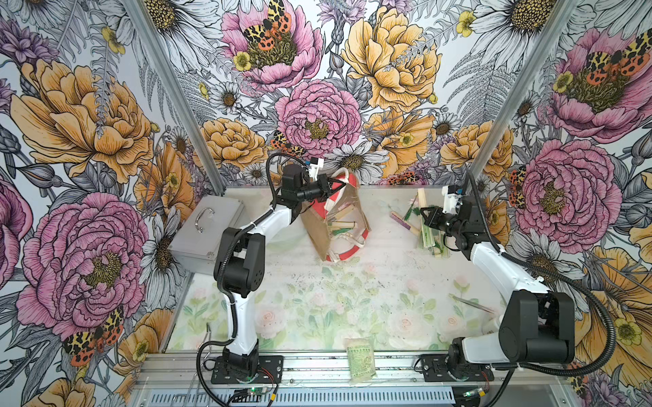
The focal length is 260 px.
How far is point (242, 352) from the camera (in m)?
0.635
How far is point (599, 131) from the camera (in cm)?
65.5
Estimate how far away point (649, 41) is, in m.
0.554
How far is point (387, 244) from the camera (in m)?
1.045
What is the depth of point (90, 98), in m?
0.599
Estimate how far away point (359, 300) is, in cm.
89.2
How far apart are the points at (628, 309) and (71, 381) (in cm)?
125.9
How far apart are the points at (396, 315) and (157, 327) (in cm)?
77.1
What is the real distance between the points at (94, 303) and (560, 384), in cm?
124.9
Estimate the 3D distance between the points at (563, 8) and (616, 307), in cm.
80.3
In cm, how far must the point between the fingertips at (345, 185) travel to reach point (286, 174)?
22.6
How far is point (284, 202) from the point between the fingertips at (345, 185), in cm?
23.8
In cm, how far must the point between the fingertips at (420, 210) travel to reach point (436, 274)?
26.2
